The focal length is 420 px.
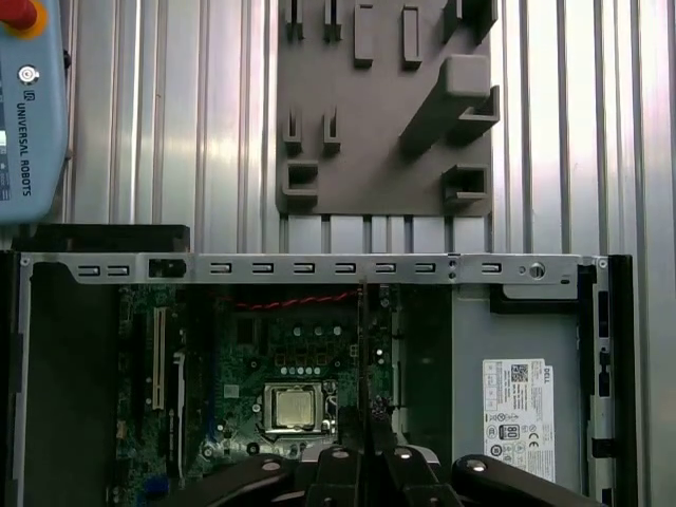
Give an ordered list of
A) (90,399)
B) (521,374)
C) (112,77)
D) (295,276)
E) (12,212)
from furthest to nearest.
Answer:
(112,77)
(12,212)
(90,399)
(521,374)
(295,276)

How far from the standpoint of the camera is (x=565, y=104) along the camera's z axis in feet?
1.366

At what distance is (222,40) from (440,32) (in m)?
0.213

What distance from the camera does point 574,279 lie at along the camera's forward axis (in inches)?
9.25

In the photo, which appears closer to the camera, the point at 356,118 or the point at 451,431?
the point at 451,431

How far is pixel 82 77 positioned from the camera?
0.388 metres

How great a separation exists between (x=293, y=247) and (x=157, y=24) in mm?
250

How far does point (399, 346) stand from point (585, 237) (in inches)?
8.51

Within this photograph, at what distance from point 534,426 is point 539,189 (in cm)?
25.0

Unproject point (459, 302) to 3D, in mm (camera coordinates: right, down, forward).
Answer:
(71, 26, 243)

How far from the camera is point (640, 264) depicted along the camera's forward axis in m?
0.413

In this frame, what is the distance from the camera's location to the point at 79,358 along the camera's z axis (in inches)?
11.94

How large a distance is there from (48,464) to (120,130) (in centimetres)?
28.1

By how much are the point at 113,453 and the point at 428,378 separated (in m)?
0.278

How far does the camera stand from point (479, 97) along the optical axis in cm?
26.4

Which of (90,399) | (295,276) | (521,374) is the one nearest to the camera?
(295,276)

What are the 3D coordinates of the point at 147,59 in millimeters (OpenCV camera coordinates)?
(-181, -188, 393)

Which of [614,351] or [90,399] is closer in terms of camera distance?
[614,351]

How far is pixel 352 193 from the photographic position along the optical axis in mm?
395

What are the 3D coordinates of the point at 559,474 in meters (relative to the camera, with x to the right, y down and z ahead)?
(0.130, 0.127, 0.242)

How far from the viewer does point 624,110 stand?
0.419 m

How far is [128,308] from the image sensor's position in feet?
1.204

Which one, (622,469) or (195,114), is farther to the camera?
(195,114)
